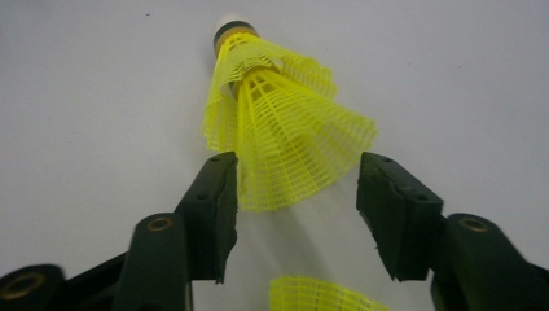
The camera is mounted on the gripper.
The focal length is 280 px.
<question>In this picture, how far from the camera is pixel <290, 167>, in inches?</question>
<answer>5.8in</answer>
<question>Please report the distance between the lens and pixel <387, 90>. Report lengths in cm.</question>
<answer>17.7cm</answer>
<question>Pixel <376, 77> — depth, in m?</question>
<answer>0.180m</answer>
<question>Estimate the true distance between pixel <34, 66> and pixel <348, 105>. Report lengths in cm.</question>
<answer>18.8cm</answer>
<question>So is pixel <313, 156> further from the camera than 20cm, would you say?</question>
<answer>no</answer>
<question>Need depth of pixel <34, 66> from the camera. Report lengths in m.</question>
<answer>0.164m</answer>
